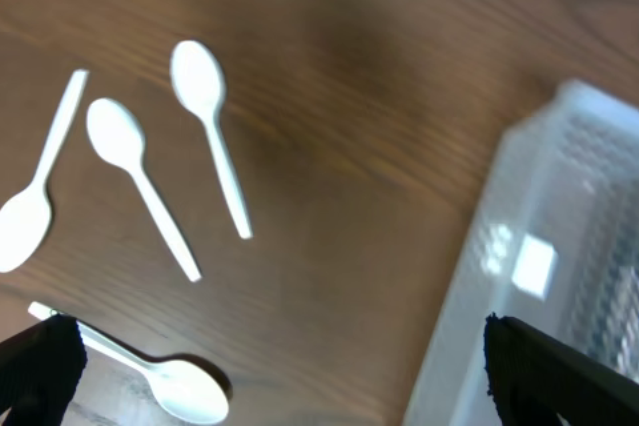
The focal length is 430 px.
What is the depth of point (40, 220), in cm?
33.3
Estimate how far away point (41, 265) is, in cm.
33.0
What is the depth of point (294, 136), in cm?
37.0
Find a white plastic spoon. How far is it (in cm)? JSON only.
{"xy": [113, 131], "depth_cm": 35.1}
